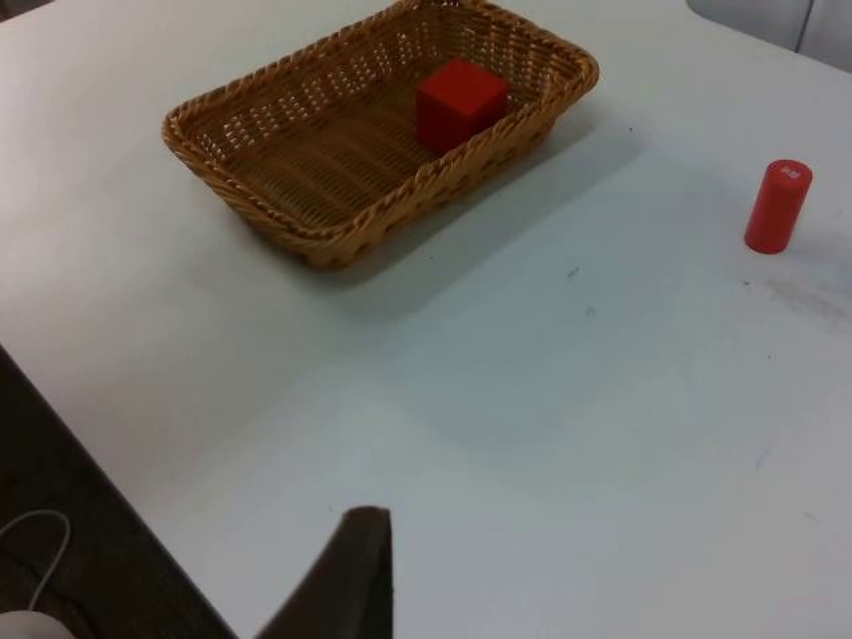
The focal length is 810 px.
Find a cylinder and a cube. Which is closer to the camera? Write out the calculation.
Cylinder: at (779, 205), depth ≈ 53.1 cm
Cube: at (459, 101), depth ≈ 58.5 cm
Comparison: 53.1 < 58.5
Answer: cylinder
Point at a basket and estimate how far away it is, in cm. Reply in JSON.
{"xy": [241, 187], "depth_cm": 53.4}
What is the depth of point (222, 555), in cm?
42.9
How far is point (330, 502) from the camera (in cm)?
44.7
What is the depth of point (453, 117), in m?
0.59
